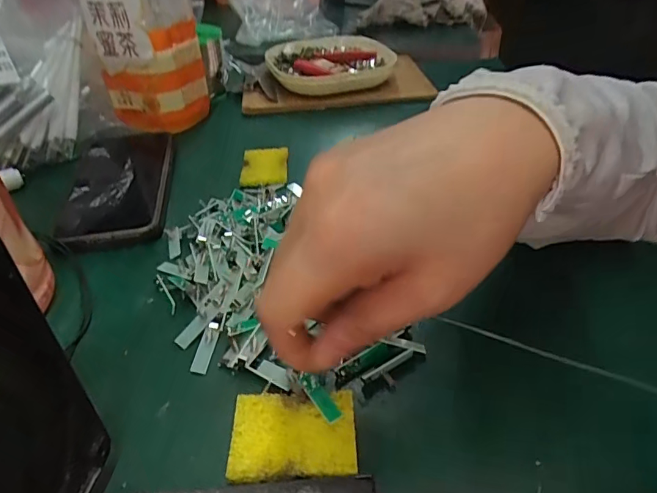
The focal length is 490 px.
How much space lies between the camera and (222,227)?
1.109 ft

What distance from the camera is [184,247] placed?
33.5cm

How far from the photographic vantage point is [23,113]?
16.21 inches

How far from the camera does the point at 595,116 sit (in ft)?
0.598

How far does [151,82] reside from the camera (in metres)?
0.449

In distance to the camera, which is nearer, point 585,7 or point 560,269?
point 585,7

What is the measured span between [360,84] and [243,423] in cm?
40.5

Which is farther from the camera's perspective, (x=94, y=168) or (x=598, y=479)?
(x=94, y=168)

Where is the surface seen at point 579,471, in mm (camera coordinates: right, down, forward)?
(107, 96, 207)

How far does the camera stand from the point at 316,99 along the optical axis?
1.714ft

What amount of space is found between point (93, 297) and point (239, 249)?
0.095 metres

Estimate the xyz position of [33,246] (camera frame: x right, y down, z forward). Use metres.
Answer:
(-0.171, 0.000, 0.282)

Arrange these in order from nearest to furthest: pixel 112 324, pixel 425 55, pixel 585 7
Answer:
pixel 585 7, pixel 112 324, pixel 425 55

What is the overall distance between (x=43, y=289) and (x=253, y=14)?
0.549 m

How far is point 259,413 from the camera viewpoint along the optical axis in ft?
0.752

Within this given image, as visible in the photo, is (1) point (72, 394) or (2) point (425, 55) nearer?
(1) point (72, 394)

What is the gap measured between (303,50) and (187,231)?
34.1 cm

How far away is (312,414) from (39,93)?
1.203 feet

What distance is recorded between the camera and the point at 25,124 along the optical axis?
41.5 cm

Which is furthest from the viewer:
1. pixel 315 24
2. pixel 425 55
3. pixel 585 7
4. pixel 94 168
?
pixel 315 24

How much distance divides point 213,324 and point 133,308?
6.0 cm

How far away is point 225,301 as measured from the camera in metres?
0.281

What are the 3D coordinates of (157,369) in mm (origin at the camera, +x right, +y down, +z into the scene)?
(-91, 66, 261)
